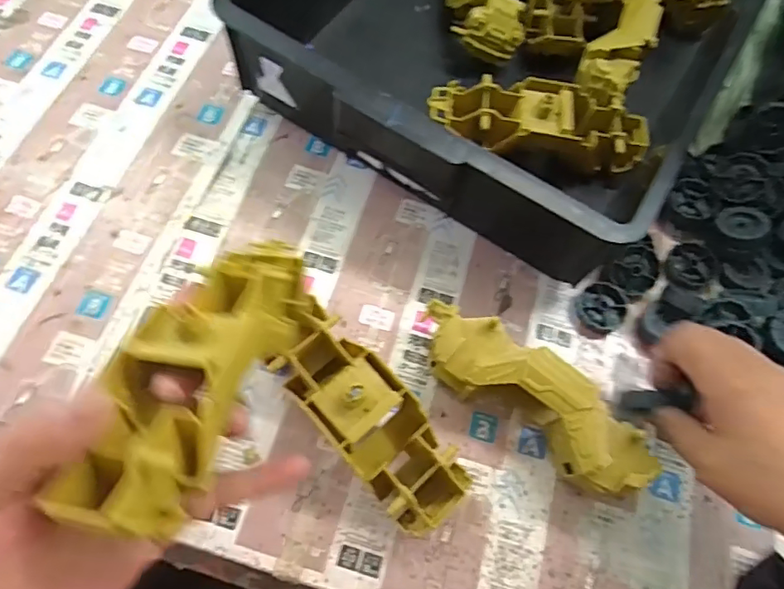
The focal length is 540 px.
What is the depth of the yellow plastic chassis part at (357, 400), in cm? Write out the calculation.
Edge pixels: (296, 307), (458, 503)
Actual span ~ 16.6 cm
Span in the image = sqrt((458 - 296)**2 + (503 - 307)**2) = 254 px
Distance = focal length * actual span / span in the image = 540 * 16.6 / 254 = 35.3 cm
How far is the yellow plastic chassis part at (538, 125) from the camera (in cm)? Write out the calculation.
Edge pixels: (430, 93), (650, 144)
Actual span ~ 18.8 cm
Span in the image = sqrt((650 - 430)**2 + (144 - 93)**2) = 226 px
Distance = focal length * actual span / span in the image = 540 * 18.8 / 226 = 44.9 cm
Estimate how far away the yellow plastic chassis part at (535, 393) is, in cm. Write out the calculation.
Edge pixels: (427, 304), (653, 480)
Actual span ~ 19.2 cm
Span in the image = sqrt((653 - 427)**2 + (480 - 304)**2) = 286 px
Distance = focal length * actual span / span in the image = 540 * 19.2 / 286 = 36.3 cm
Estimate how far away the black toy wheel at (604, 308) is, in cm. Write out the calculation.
Edge pixels: (573, 308), (627, 308)
Actual span ~ 4.2 cm
Span in the image = 627 - 573 = 54 px
Distance = focal length * actual span / span in the image = 540 * 4.2 / 54 = 42.0 cm
